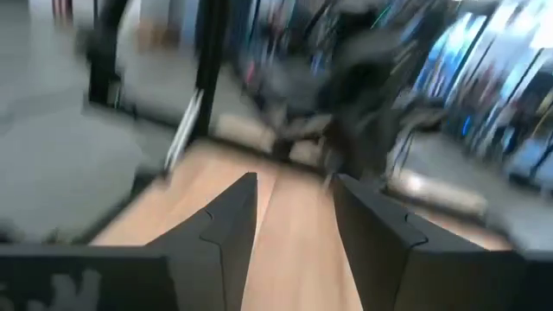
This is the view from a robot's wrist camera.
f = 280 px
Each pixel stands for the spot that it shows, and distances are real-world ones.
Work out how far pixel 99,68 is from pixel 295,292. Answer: Roughly 59.0 cm in a straight line.
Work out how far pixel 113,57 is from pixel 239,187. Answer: Roughly 63.8 cm in a straight line.
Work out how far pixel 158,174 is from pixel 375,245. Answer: Roughly 49.5 cm in a straight line.
